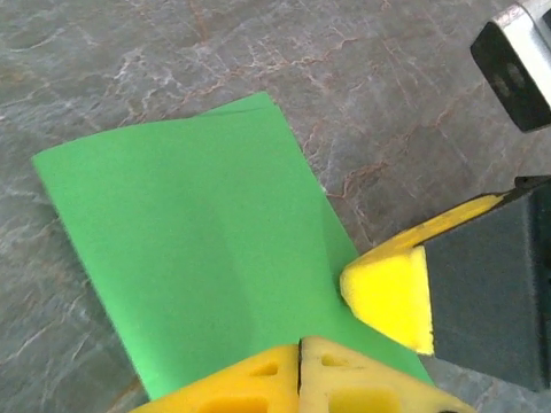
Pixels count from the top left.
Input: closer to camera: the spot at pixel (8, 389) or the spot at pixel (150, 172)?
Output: The spot at pixel (8, 389).
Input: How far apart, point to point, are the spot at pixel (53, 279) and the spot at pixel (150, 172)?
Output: 4.3 cm.
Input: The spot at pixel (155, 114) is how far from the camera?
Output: 15.8 cm.
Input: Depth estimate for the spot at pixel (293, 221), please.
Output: 17.0 cm.
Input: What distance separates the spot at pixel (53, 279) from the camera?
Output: 13.1 cm.
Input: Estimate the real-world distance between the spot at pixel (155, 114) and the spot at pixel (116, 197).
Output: 3.4 cm.
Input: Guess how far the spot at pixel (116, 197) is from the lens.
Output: 14.2 cm.
